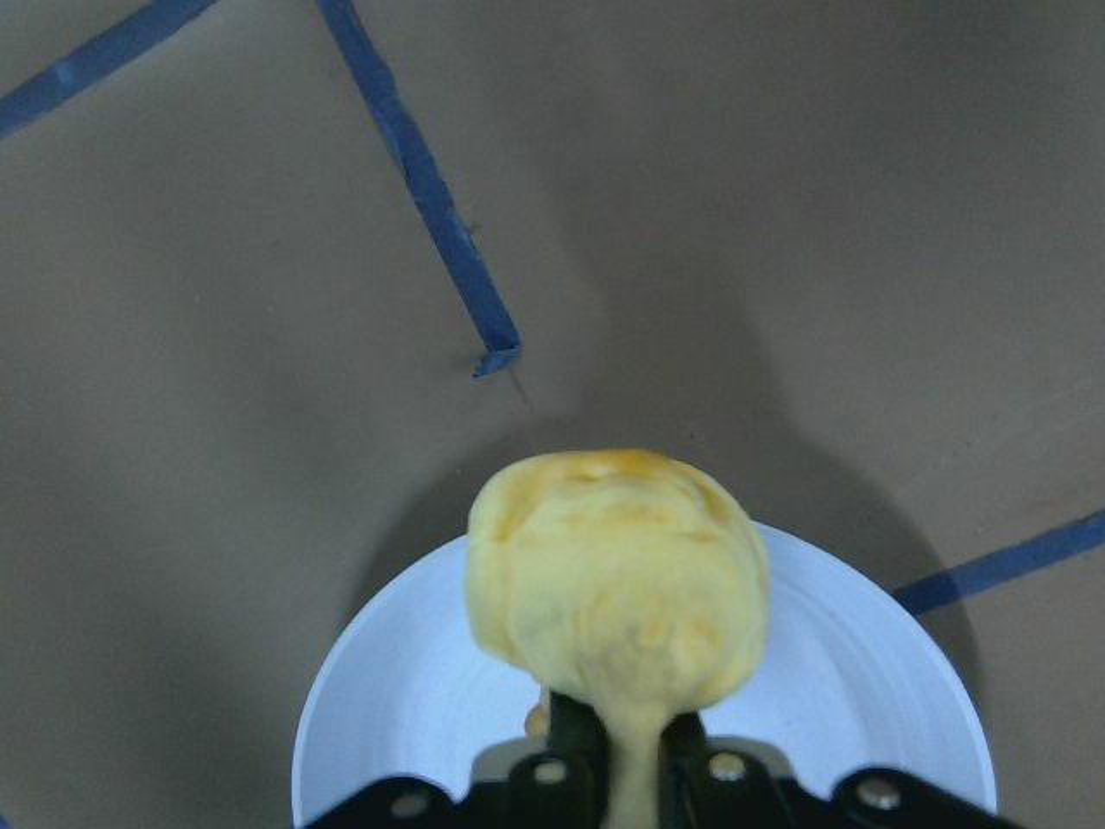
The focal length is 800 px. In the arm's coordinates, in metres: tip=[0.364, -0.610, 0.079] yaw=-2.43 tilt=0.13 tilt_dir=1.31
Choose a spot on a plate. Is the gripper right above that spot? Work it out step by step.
Plate: pixel (853, 689)
Going straight down, the gripper lands at: (617, 709)
Gap right in the picture ≈ 0.067 m
Gap up in the picture ≈ -0.035 m (measured in the arm's xy plane; from this camera angle, the point appears above the landing spot)
Picture right, in the arm's axes = (cos(yaw), sin(yaw)) = (cos(-2.43), sin(-2.43)) = (-0.757, -0.653)
Picture up, in the arm's axes = (-sin(yaw), cos(yaw)) = (0.653, -0.757)
Move = gap right × picture right + gap up × picture up = 0.067 × (-0.757, -0.653) + (-0.035) × (0.653, -0.757) = (-0.074, -0.017) m
New position = tip + move = (0.364, -0.610) + (-0.074, -0.017) = (0.290, -0.627) m
Distance to move = √((-0.074)² + (-0.017)²) = 0.076 m
Lined up (within 0.02 m)? 0.076 ≥ 0.02, so no
